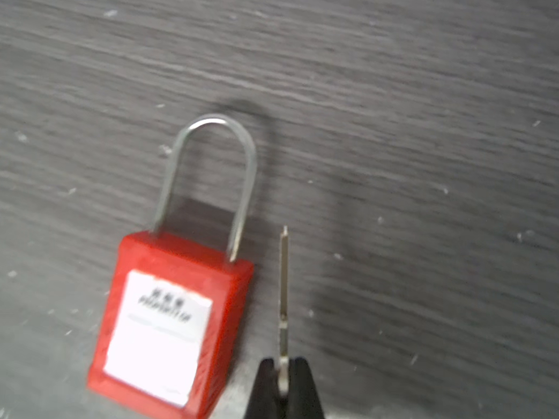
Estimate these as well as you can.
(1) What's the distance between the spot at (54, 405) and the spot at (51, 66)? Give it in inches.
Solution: 4.7 inches
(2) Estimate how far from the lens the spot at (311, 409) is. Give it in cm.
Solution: 7.8 centimeters
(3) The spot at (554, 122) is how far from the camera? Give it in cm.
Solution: 10.4 centimeters
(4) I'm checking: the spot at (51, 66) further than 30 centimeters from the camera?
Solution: no
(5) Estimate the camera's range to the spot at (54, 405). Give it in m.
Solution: 0.142 meters
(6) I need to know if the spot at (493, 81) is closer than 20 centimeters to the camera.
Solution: yes
